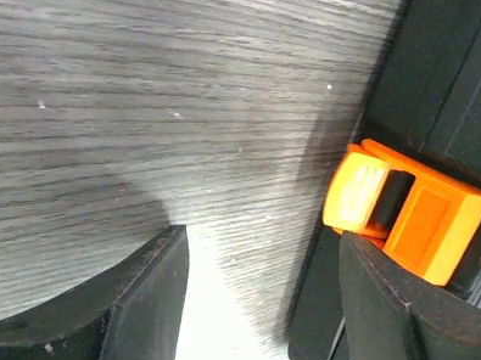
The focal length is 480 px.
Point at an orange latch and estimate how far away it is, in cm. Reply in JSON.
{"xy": [443, 211], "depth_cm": 15.5}
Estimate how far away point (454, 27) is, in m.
0.153
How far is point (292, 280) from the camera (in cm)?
21.9
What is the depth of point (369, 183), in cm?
16.6
